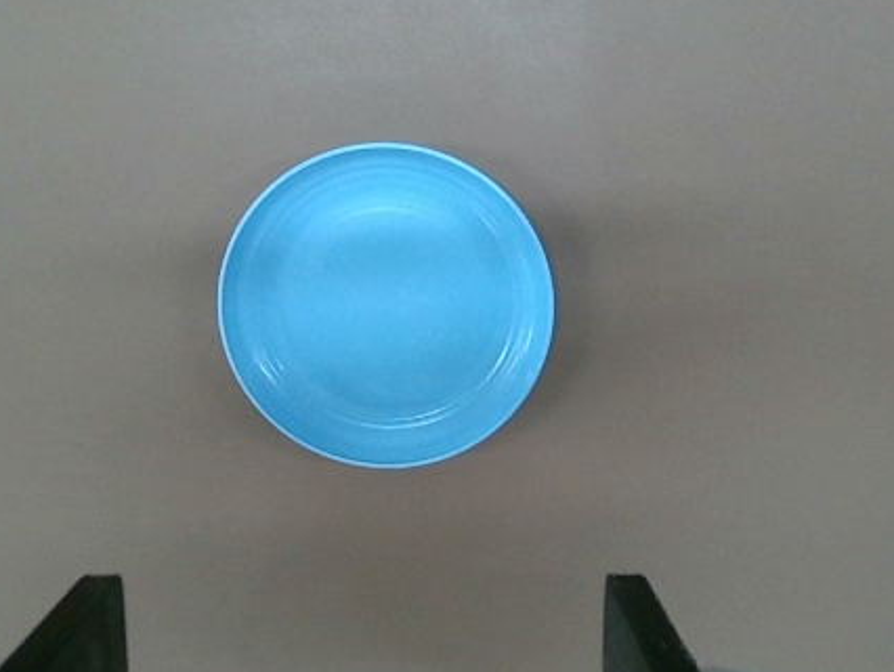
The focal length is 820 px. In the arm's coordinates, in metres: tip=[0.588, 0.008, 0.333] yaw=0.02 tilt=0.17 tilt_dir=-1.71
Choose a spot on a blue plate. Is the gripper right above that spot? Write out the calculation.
Blue plate: pixel (385, 305)
Where the gripper would land: (415, 244)
Gap right in the image ≈ -0.020 m
Gap up in the image ≈ -0.038 m
Image right, in the arm's axes = (cos(yaw), sin(yaw)) = (cos(0.02), sin(0.02)) = (1.000, 0.020)
Image up, in the arm's axes = (-sin(yaw), cos(yaw)) = (-0.020, 1.000)
Move = gap right × image right + gap up × image up = -0.020 × (1.000, 0.020) + (-0.038) × (-0.020, 1.000) = (-0.019, -0.038) m
Goal = tip + move = (0.588, 0.008) + (-0.019, -0.038) = (0.569, -0.030) m
Distance to move = √((-0.019)² + (-0.038)²) = 0.042 m
Lined up (within 0.02 m)? 0.042 ≥ 0.02, so no
